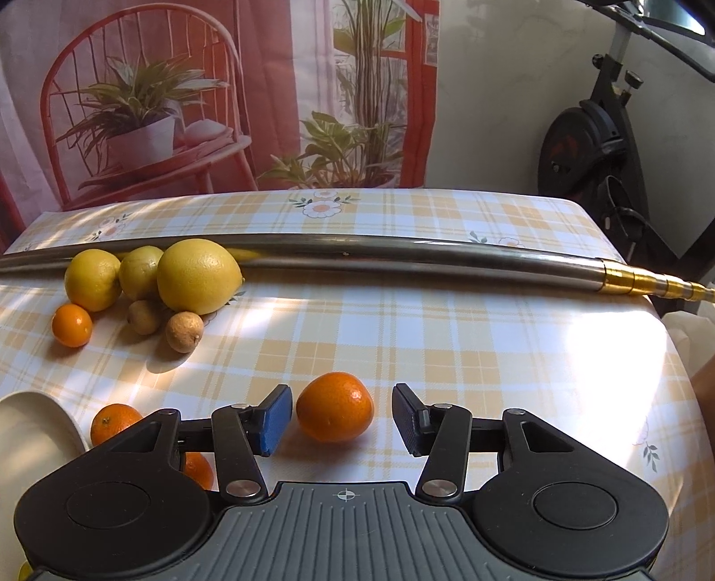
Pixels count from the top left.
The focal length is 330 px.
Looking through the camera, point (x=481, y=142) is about 107 centimeters away.
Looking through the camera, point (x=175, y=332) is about 20 centimeters away.
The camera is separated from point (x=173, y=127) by 51 centimeters.
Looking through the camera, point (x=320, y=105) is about 63 centimeters away.
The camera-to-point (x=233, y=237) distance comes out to 25 centimeters.
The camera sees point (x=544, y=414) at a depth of 17 centimeters.
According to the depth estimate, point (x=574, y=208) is 34 centimeters from the camera.
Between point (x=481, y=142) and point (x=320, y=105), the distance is 75 centimeters.
